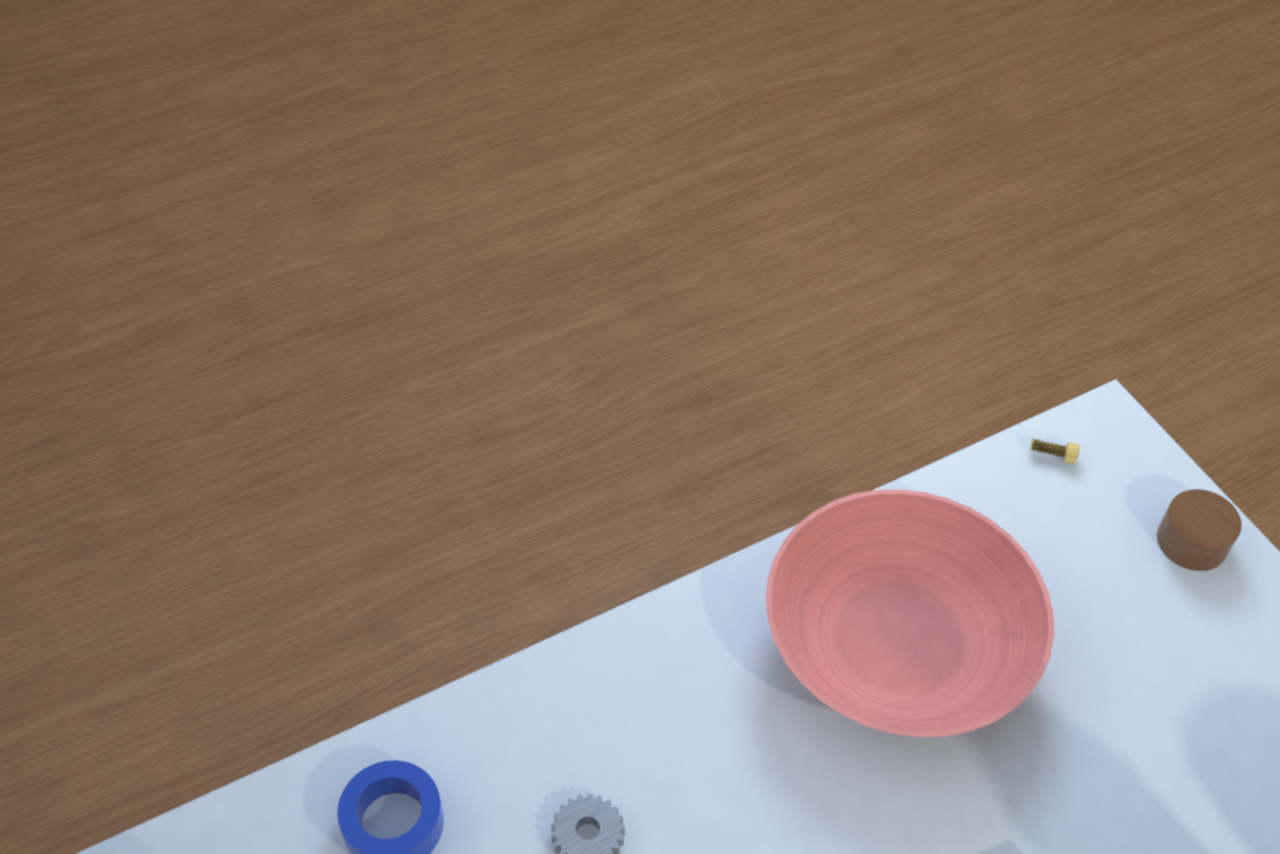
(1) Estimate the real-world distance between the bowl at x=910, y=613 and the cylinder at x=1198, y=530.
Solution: 16.9 cm.
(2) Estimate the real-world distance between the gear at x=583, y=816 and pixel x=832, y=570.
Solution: 19.7 cm.
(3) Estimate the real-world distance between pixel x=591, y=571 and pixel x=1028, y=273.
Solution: 68.3 cm.
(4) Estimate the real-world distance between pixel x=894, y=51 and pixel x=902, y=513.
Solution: 140.0 cm.
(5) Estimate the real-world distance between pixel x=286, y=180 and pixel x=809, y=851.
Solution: 139.6 cm.
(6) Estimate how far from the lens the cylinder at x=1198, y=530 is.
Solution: 83.3 cm.
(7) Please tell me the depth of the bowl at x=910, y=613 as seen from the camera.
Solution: 82.1 cm.
